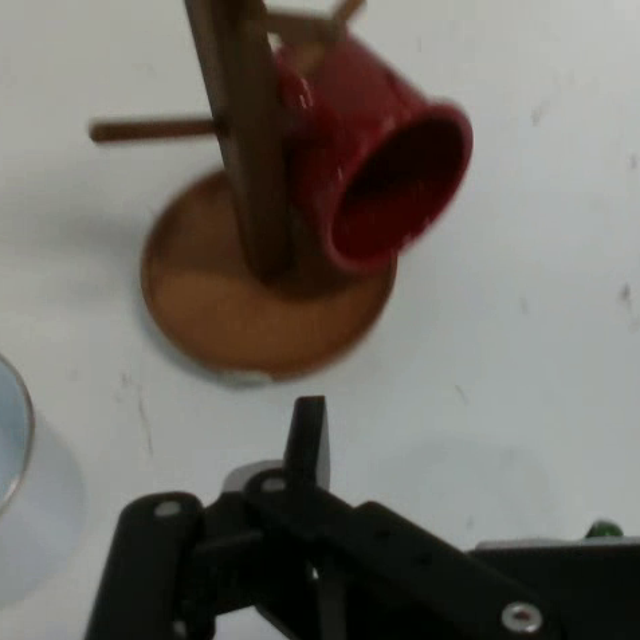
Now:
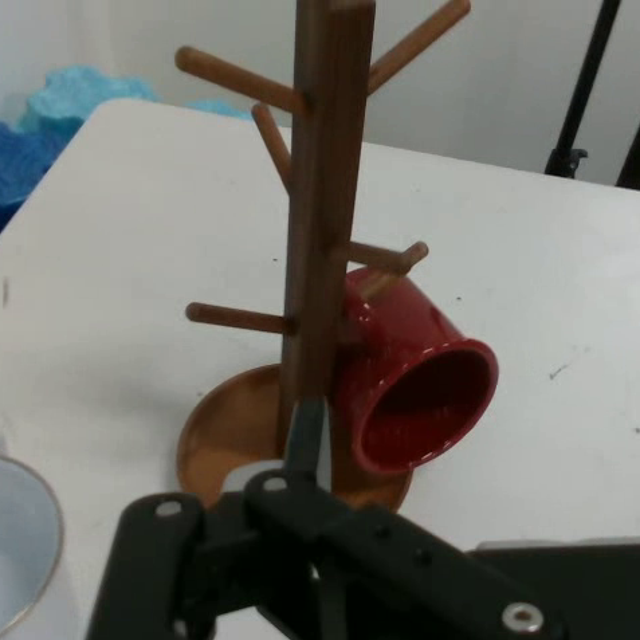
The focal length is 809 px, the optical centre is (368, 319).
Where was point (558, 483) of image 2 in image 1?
[555, 237]
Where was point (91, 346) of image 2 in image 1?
[17, 182]
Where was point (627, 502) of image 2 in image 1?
[630, 243]
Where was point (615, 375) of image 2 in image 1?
[604, 102]
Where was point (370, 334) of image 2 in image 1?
[317, 119]
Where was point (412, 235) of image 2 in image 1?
out of view
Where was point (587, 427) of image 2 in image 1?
[579, 169]
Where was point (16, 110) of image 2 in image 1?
out of view
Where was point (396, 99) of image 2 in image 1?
out of view
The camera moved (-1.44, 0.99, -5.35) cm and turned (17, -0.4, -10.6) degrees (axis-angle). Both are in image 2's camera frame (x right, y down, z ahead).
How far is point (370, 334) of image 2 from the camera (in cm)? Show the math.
In image 1: (317, 119)
Lens distortion: small
Corrected for the turn = (317, 119) rotated by (-17, 0.4, 10.6) degrees = (339, 356)
Parallax in x = 339 - 370 = -31 px
Pixels from centre = 339 - 368 = -29 px
Depth = (focal length · move right - pixels from centre · move ahead) / parallax = (809 · (-1.44) - (-29) · (-5.35)) / (-31) = (-1164.96 - 155.15) / (-31) = -1320.11 / (-31) = 42.6 cm
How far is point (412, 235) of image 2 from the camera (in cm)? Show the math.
In image 1: out of view, so can't triangulate
Estimated depth ≈ 70.0 cm
